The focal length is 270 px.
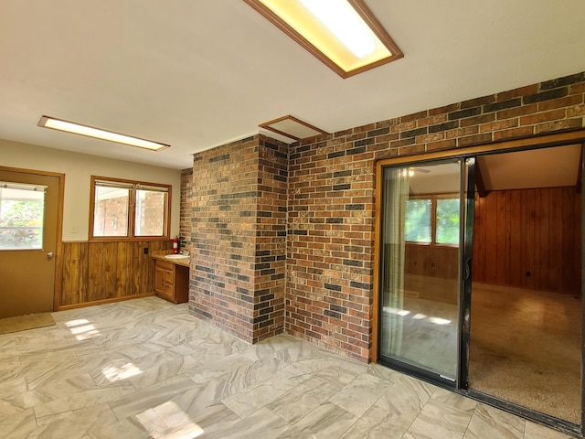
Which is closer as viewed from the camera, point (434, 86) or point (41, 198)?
point (434, 86)

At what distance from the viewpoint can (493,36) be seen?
151cm

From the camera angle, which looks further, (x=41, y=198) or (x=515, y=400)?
(x=41, y=198)

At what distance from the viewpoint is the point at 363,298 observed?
9.18 feet

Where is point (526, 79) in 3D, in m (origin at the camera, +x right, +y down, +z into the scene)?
(1.64, -0.98, 1.92)

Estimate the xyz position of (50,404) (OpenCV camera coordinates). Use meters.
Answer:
(-1.83, 1.40, 2.06)

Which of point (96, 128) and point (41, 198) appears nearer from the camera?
point (96, 128)

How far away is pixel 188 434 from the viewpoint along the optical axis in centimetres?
181

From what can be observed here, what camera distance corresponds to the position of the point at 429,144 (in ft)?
8.07

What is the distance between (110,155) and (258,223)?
3.12 m

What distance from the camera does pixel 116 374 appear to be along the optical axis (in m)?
2.49

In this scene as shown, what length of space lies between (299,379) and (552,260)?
6957 mm

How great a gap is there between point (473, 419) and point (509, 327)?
2516 millimetres

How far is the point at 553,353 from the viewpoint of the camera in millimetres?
3076

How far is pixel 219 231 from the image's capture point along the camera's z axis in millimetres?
3701

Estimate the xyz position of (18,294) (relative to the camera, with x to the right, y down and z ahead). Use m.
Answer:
(-3.92, 1.07, 3.92)

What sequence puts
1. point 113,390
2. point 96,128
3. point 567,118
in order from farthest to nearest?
1. point 96,128
2. point 113,390
3. point 567,118

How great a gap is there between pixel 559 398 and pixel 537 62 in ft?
8.49

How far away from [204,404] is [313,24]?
2.70m

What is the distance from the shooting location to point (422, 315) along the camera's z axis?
104 inches

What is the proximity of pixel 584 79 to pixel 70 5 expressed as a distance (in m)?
3.10

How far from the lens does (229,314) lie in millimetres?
3475

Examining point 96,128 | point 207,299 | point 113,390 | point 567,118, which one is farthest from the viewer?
point 207,299
